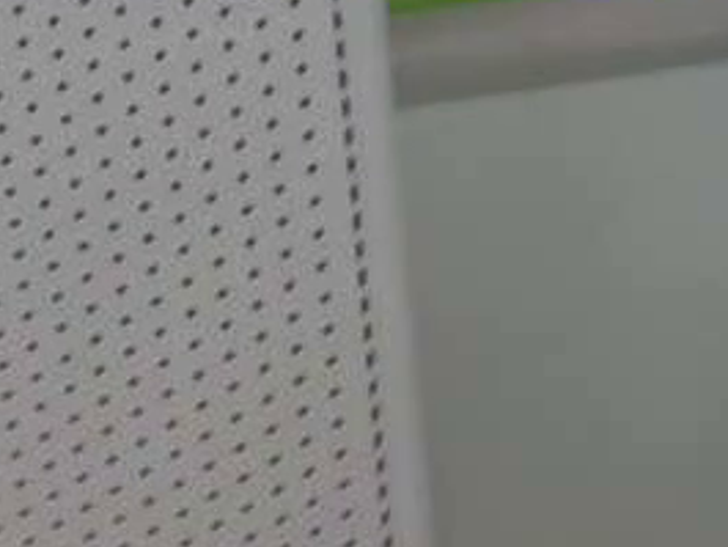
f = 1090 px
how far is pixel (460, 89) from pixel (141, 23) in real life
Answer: Best guess: 0.571 m.
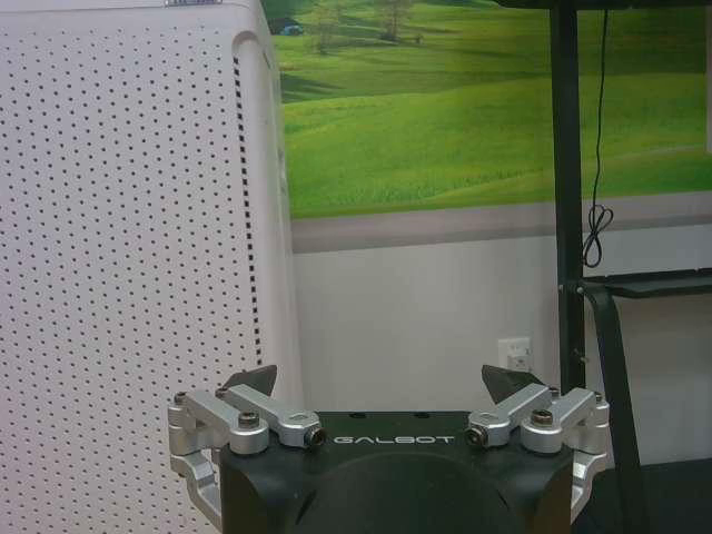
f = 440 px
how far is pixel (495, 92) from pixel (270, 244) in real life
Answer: Best guess: 0.781 m.
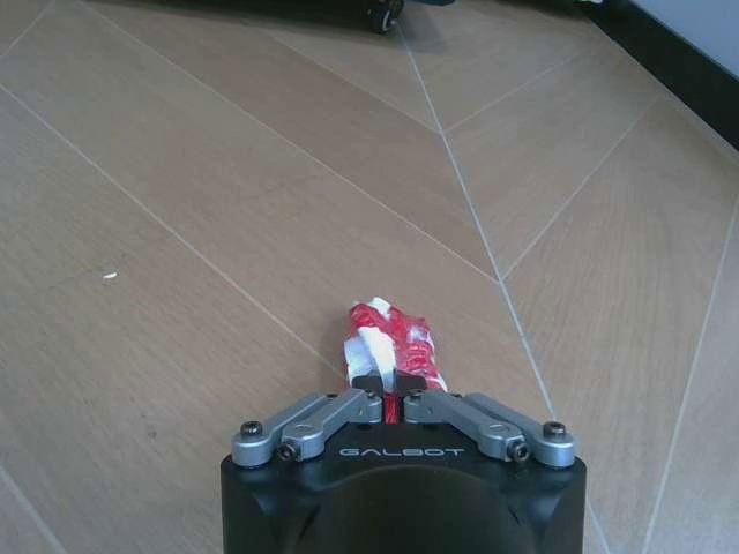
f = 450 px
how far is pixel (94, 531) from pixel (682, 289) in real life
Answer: Best guess: 0.449 m.
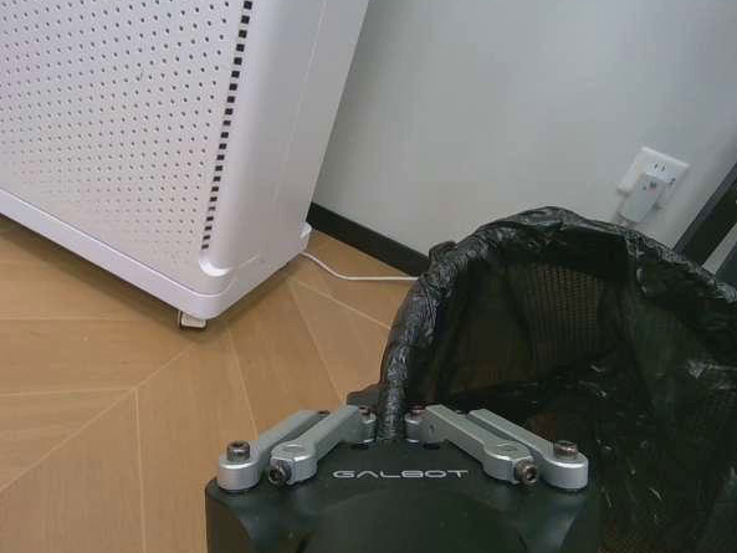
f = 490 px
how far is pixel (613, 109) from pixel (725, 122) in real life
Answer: Best guess: 0.173 m.
